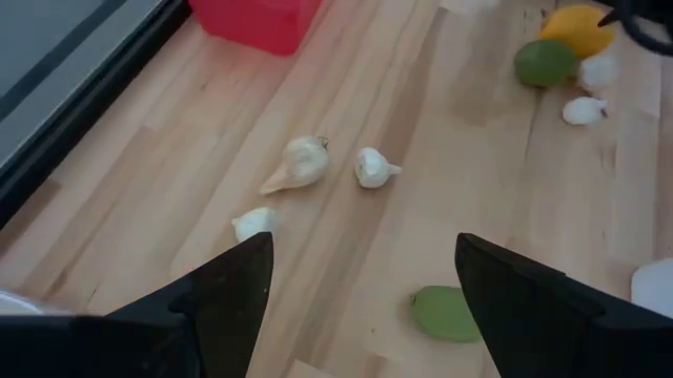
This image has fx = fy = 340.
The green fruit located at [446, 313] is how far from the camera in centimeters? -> Approximately 23.7 centimeters.
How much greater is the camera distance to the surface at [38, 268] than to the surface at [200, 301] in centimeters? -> Approximately 19.4 centimeters.
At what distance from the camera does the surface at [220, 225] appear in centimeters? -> Approximately 28.4 centimeters.
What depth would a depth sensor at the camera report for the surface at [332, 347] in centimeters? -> Approximately 25.5 centimeters.
